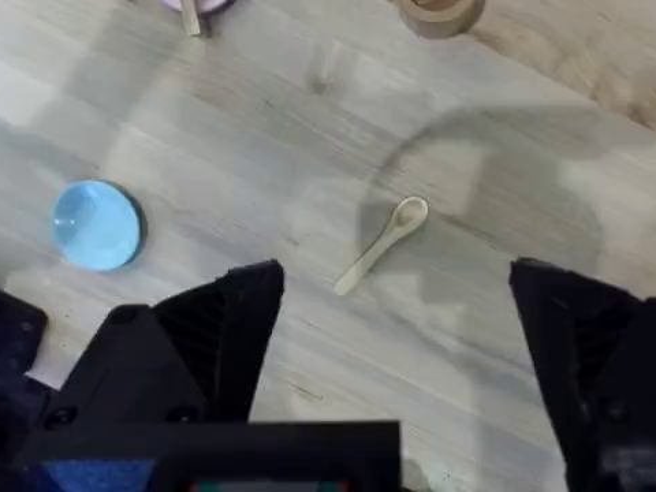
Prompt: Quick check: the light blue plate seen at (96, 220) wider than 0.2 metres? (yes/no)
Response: No.

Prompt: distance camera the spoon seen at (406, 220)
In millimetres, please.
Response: Roughly 418 millimetres.

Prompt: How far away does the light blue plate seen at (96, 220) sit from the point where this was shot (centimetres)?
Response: Roughly 43.6 centimetres.

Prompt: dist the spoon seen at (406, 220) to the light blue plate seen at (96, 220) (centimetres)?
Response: Roughly 27.1 centimetres.

